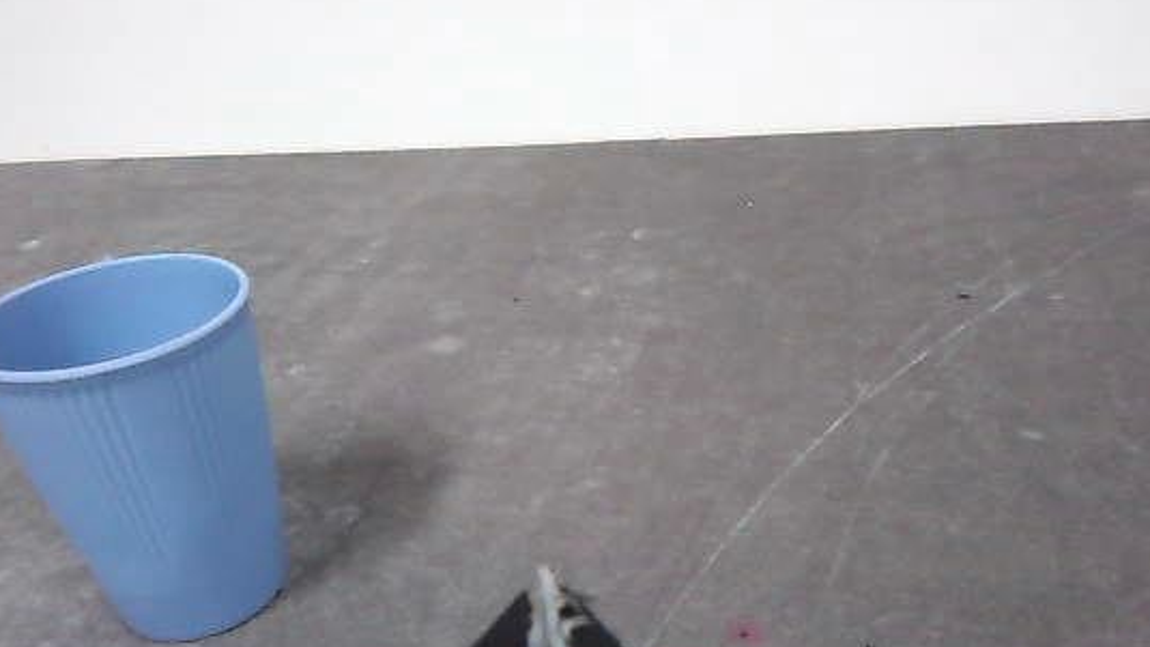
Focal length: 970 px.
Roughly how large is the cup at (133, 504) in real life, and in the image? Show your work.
Real size ≈ 12.4 cm
Edge pixels: (94, 264), (155, 640)
Apparent size = sqrt((155 - 94)^2 + (640 - 264)^2) = 381 px
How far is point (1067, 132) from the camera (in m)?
0.643
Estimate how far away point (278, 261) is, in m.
0.597
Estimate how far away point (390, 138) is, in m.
0.767
